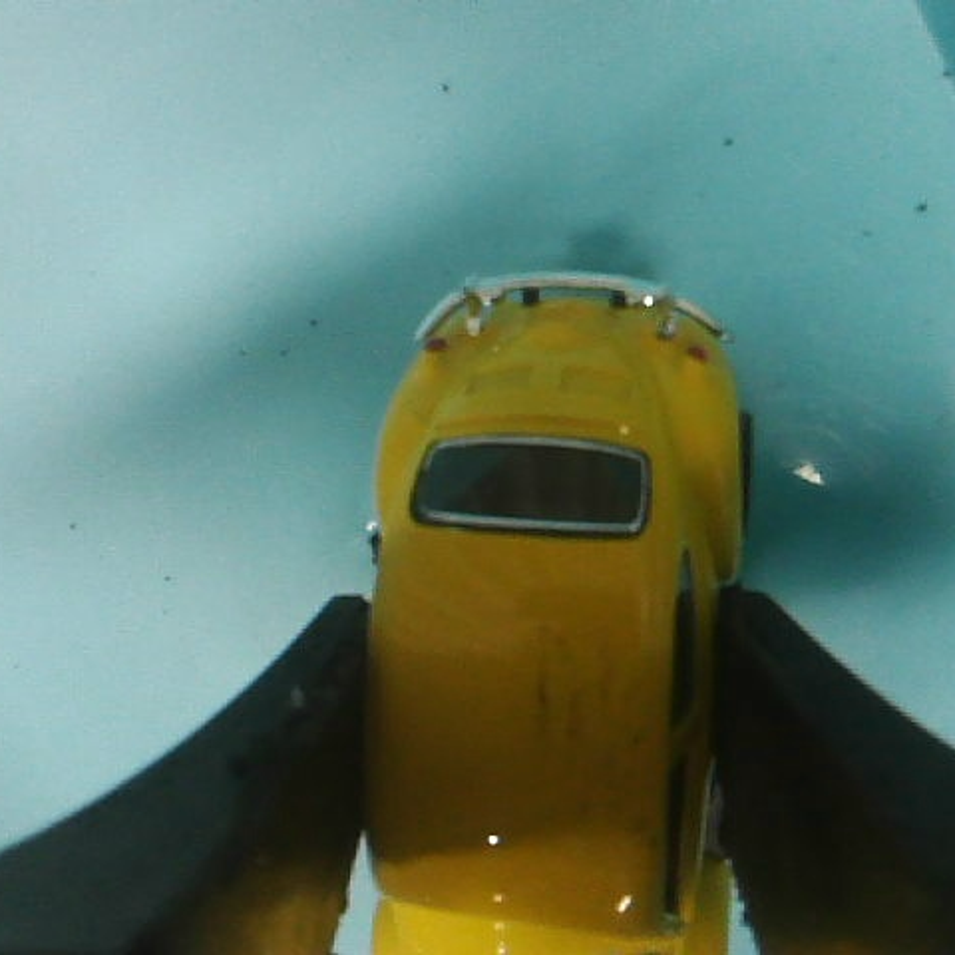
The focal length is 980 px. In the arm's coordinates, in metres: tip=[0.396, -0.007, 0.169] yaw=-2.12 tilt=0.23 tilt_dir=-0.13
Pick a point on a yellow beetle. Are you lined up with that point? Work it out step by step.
Yellow beetle: pixel (560, 458)
Going straight down, the gripper lands at: (543, 716)
Error right in the image ≈ 0.000 m
Error up in the image ≈ 0.032 m
Image right, in the arm's axes = (cos(yaw), sin(yaw)) = (cos(-2.12), sin(-2.12)) = (-0.522, -0.853)
Image up, in the arm's axes = (-sin(yaw), cos(yaw)) = (0.853, -0.522)
Move = error right · image right + error up · image up = 0.000 · (-0.522, -0.853) + 0.032 · (0.853, -0.522) = (0.027, -0.017) m
New position = tip + move = (0.396, -0.007) + (0.027, -0.017) = (0.423, -0.024) m
Distance to move = √(0.027² + (-0.017)²) = 0.032 m
Lined up (within 0.02 m)? 0.032 ≥ 0.02, so no
